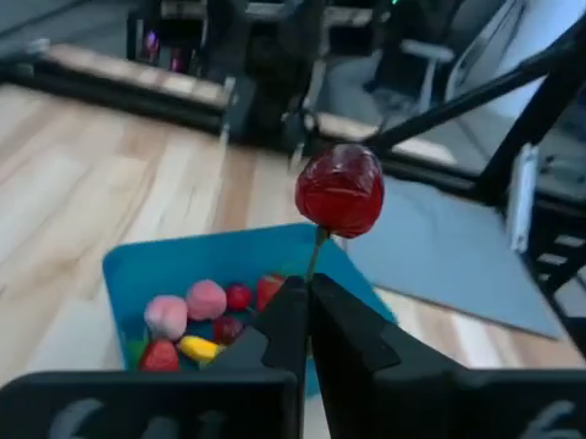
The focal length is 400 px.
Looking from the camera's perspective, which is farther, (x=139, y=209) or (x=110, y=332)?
(x=139, y=209)

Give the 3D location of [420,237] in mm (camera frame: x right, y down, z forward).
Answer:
(159, 22, 506)

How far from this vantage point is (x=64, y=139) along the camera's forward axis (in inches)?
17.86

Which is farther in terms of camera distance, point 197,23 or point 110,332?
point 197,23

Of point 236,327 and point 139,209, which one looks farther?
point 139,209

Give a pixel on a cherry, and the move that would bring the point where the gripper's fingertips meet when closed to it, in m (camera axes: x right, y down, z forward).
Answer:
(338, 192), offset (0.008, -0.027, -0.006)

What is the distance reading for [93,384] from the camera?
34 mm

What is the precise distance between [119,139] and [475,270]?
467mm

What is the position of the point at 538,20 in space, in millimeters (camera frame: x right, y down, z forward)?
(1889, -1539, 3154)

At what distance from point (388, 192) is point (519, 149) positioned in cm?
20.5

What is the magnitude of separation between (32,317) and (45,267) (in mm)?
50

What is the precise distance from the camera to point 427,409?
0.139 ft

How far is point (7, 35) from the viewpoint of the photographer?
96.90 inches

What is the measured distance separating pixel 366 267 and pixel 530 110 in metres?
0.349

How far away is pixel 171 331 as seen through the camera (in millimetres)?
280

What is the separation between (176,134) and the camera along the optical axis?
1.762 ft

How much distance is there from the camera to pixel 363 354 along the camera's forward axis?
0.209 ft

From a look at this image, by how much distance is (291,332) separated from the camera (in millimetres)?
71
